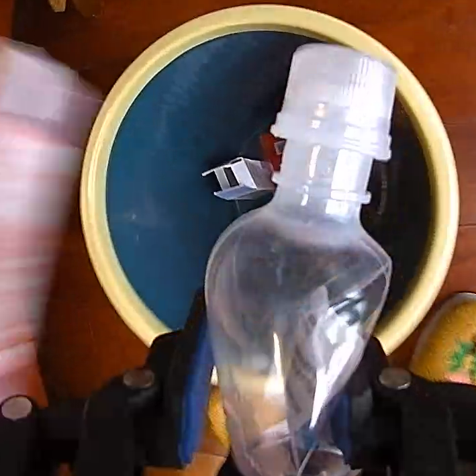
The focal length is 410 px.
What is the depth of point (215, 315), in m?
0.099
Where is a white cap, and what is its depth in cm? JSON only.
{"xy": [339, 92], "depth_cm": 10.0}
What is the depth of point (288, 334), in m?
0.089
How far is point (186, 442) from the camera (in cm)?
7.0
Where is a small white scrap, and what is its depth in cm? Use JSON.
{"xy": [242, 180], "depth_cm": 38.0}
